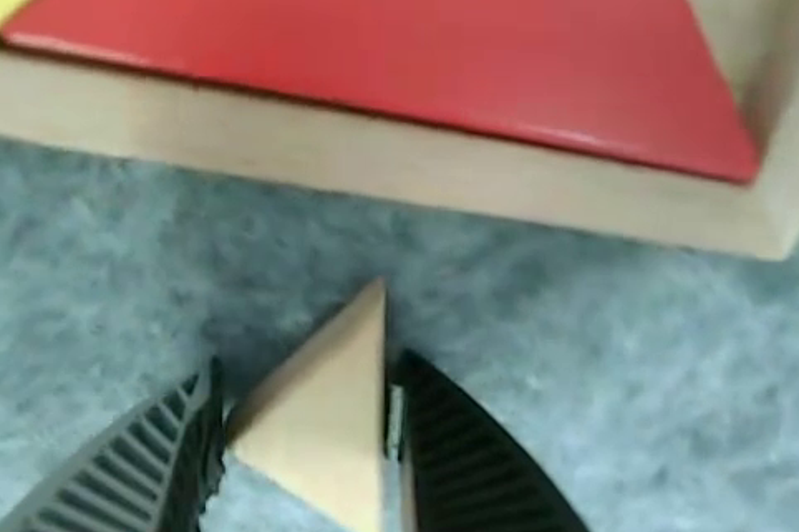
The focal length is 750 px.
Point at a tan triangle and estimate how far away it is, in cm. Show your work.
Position in the image: (310, 421)
Edges: (232, 415), (383, 415)
Size in pixels = 383 - 232 = 151 px
Real size ~ 2.5 cm
Distance from the camera = focal length * real size / size in pixels = 750 * 2.5 / 151 = 12.4 cm
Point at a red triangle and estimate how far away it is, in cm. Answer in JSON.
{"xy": [527, 14], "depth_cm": 8.8}
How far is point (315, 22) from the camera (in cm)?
8.8
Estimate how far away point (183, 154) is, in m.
0.097
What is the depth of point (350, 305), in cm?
11.6
